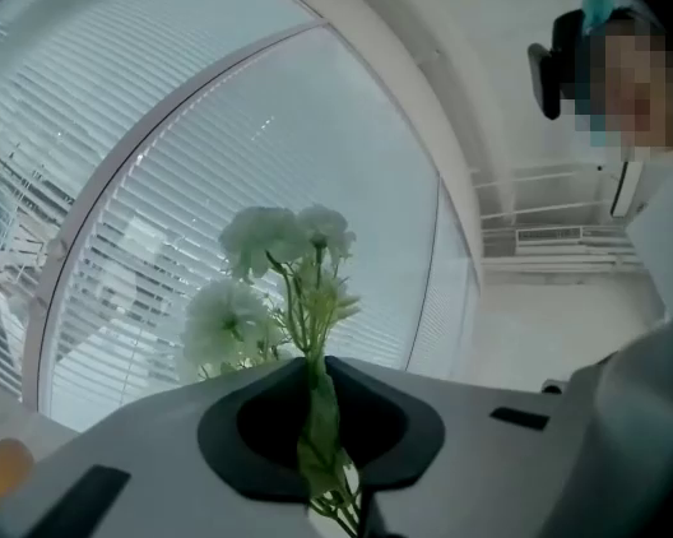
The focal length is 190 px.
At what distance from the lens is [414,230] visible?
0.861 meters

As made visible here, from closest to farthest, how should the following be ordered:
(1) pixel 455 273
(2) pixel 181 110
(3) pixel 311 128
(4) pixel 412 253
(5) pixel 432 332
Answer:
(2) pixel 181 110 → (3) pixel 311 128 → (4) pixel 412 253 → (5) pixel 432 332 → (1) pixel 455 273

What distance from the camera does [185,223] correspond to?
274 millimetres

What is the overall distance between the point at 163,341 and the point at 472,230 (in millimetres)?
2603

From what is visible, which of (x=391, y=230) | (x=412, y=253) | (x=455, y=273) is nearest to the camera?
(x=391, y=230)

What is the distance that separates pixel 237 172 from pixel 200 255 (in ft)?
0.607

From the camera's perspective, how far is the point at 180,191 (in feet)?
0.865

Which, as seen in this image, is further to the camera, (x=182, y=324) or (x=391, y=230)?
(x=391, y=230)

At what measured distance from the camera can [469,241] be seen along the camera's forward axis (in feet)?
5.903

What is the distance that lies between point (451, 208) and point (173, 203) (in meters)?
1.660

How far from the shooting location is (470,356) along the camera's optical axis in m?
2.292

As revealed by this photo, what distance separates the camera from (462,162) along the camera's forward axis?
1931 millimetres

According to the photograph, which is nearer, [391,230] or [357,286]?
[357,286]

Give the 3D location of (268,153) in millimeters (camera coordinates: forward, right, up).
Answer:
(383, -152, 266)

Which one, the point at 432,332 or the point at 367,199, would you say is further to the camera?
the point at 432,332

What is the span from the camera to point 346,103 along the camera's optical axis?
571 mm

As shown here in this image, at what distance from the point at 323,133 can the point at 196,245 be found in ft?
1.525

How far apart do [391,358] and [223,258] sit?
706mm

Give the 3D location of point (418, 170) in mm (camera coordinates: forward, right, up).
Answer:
(949, 454, 534)

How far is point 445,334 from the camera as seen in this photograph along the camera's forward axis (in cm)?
122.2

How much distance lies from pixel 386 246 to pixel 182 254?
620 mm

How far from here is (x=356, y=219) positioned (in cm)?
58.1

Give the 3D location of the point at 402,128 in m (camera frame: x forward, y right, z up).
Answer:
(0.864, 0.360, 0.738)
